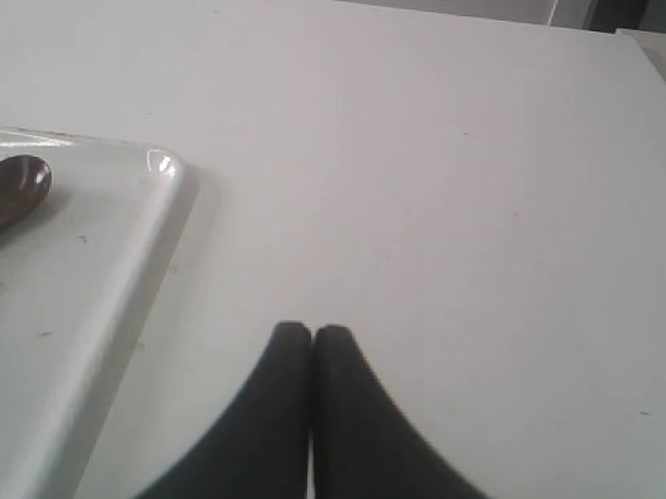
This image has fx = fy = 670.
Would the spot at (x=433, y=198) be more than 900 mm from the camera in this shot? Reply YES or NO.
NO

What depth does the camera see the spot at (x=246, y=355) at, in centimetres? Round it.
Close to 33 cm.

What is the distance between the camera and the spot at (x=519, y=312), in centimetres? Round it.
Close to 37 cm.

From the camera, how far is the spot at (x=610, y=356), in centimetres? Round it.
Maybe 35 cm.

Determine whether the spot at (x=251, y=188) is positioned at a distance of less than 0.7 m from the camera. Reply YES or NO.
YES

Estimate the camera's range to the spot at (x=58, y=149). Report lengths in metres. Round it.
0.44 m.

